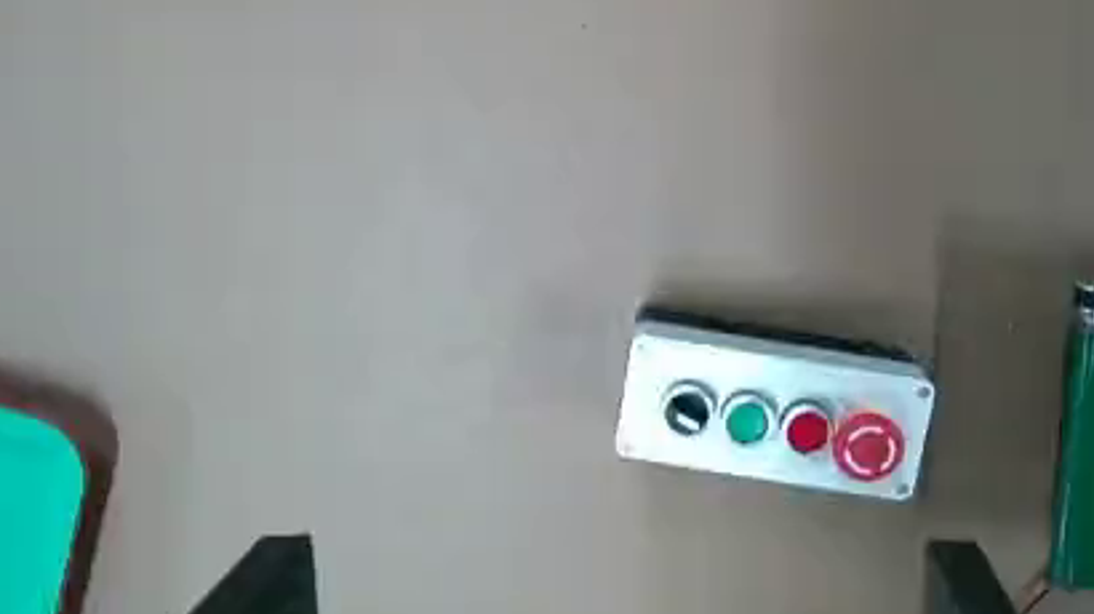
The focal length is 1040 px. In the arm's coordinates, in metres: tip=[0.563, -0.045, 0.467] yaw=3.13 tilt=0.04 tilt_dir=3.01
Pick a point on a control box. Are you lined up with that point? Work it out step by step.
Control box: at (777, 415)
Spot straight below the gripper: (652, 202)
Gap right in the picture ≈ 0.068 m
Gap up in the picture ≈ -0.109 m
Picture right, in the arm's axes = (cos(yaw), sin(yaw)) = (cos(3.13), sin(3.13)) = (-1.000, 0.012)
Picture up, in the arm's axes = (-sin(yaw), cos(yaw)) = (-0.012, -1.000)
Move = gap right × picture right + gap up × picture up = 0.068 × (-1.000, 0.012) + (-0.109) × (-0.012, -1.000) = (-0.067, 0.110) m
Goal = tip + move = (0.563, -0.045) + (-0.067, 0.110) = (0.496, 0.065) m
Distance to move = √((-0.067)² + 0.110²) = 0.129 m
Lined up (within 0.02 m)? 0.129 ≥ 0.02, so no
